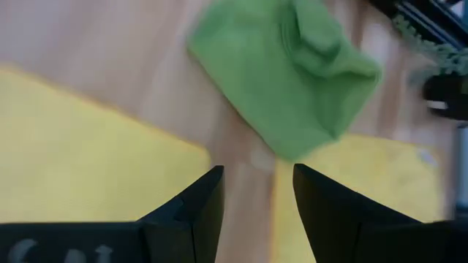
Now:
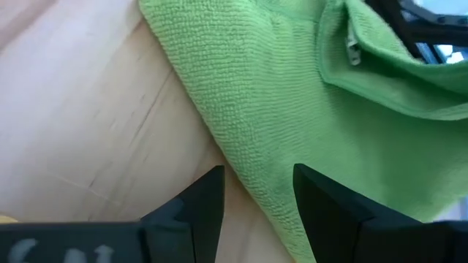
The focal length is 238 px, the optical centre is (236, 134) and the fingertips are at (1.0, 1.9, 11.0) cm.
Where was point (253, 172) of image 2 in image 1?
[250, 112]
